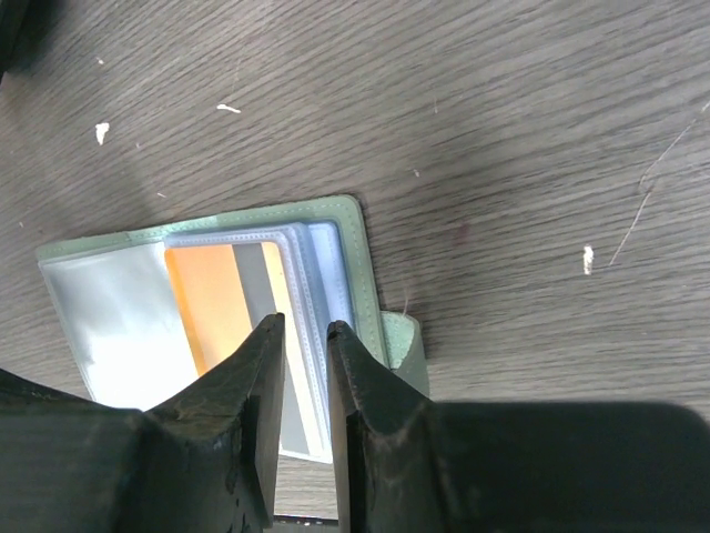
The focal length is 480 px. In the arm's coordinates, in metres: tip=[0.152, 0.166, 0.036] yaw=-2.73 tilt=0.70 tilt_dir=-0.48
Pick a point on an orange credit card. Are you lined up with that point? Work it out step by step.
Orange credit card: at (210, 294)
Spot straight below the gripper: (330, 308)
Offset right in the picture ≈ -0.047 m
Offset up in the picture ≈ -0.002 m
Picture right, in the arm's axes = (cos(yaw), sin(yaw)) = (cos(-2.73), sin(-2.73)) = (-0.916, -0.400)
Picture up, in the arm's axes = (-sin(yaw), cos(yaw)) = (0.400, -0.916)
Move = offset right · picture right + offset up · picture up = -0.047 · (-0.916, -0.400) + (-0.002) · (0.400, -0.916) = (0.042, 0.021) m
Target = tip + move = (0.152, 0.166) + (0.042, 0.021) = (0.194, 0.187) m
Length of the move = √(0.042² + 0.021²) = 0.047 m
Lined up (within 0.02 m)? 0.047 ≥ 0.02, so no
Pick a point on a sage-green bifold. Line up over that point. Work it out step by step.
Sage-green bifold: at (351, 240)
Spot straight below the gripper: (330, 308)
Offset right in the picture ≈ 0.005 m
Offset up in the picture ≈ 0.023 m
Picture right, in the arm's axes = (cos(yaw), sin(yaw)) = (cos(-2.73), sin(-2.73)) = (-0.916, -0.400)
Picture up, in the arm's axes = (-sin(yaw), cos(yaw)) = (0.400, -0.916)
Move = offset right · picture right + offset up · picture up = 0.005 · (-0.916, -0.400) + 0.023 · (0.400, -0.916) = (0.005, -0.023) m
Target = tip + move = (0.152, 0.166) + (0.005, -0.023) = (0.157, 0.143) m
Length of the move = √(0.005² + (-0.023)²) = 0.024 m
Lined up already (within 0.02 m)? 0.024 ≥ 0.02, so no
